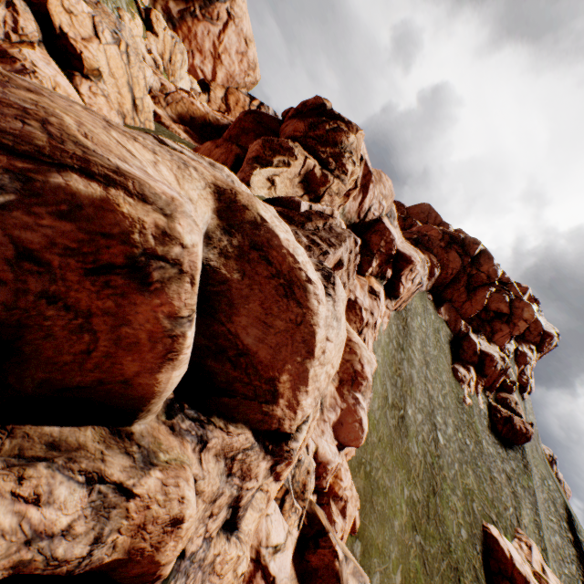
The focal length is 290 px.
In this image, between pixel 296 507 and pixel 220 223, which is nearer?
pixel 220 223

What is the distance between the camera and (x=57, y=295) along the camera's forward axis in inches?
112

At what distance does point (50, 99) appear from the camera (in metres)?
3.98

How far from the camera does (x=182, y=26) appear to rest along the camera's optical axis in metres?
53.0

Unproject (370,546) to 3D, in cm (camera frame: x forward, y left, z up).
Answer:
(1964, -525, -1709)

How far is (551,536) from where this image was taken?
5009cm

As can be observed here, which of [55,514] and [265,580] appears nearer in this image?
[55,514]

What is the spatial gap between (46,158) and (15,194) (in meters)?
0.47

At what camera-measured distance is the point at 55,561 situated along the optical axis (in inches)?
97.7

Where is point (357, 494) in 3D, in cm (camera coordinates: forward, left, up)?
(1952, -436, -1351)

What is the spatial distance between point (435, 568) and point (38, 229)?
35.3 m

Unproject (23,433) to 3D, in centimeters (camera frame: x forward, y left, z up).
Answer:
(311, 286, -151)

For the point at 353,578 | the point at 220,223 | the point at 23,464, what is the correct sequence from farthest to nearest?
1. the point at 353,578
2. the point at 220,223
3. the point at 23,464

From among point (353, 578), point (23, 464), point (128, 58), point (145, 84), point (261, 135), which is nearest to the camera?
point (23, 464)

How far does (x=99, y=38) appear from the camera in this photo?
853 inches

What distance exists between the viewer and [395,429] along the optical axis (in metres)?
26.7

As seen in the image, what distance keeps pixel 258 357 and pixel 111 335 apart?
8.00 ft

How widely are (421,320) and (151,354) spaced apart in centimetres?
4065

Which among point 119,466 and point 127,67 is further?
point 127,67

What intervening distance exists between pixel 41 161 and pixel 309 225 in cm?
941

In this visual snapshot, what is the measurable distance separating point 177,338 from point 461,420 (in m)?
46.4

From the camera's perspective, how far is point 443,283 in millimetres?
45844

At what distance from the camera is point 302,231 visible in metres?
11.1
